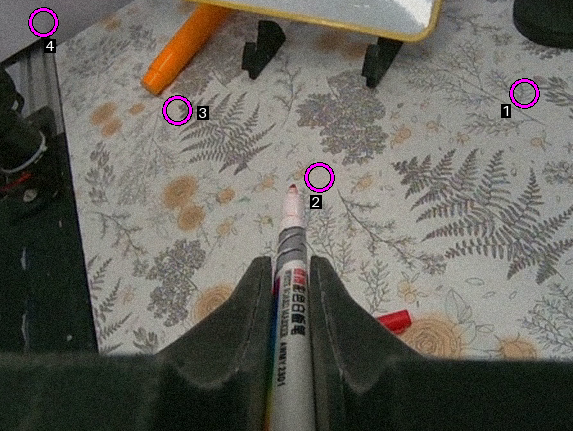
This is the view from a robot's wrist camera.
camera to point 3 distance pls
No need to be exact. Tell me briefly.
Roughly 593 mm.
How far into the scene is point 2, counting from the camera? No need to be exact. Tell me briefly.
Depth: 454 mm.
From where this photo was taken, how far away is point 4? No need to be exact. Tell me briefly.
820 mm from the camera.
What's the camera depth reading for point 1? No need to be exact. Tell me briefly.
Maybe 424 mm.
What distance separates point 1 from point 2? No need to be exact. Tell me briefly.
roughly 191 mm
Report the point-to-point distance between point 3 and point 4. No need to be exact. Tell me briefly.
Looks like 401 mm.
